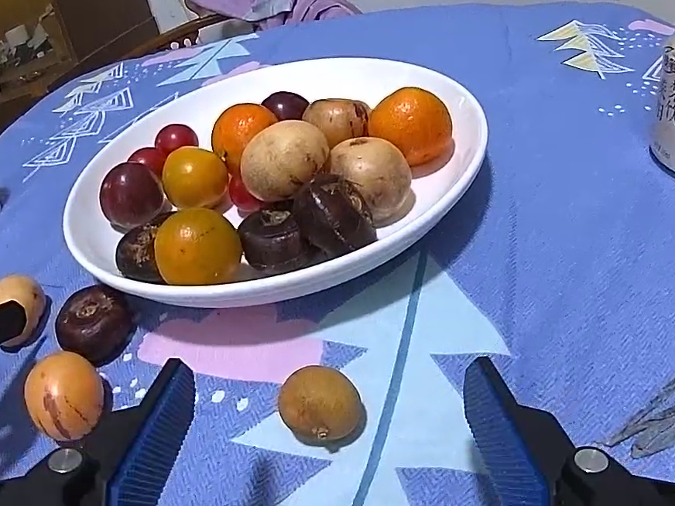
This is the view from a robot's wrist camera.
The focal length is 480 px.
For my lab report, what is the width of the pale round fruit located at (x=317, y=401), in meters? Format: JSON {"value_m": 0.03}
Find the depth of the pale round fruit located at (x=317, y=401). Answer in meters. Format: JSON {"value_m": 0.15}
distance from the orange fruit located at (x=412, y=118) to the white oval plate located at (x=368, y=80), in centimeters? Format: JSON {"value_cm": 11}
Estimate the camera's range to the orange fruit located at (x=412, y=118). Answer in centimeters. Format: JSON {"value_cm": 24}
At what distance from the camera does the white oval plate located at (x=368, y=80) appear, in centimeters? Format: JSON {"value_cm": 34}
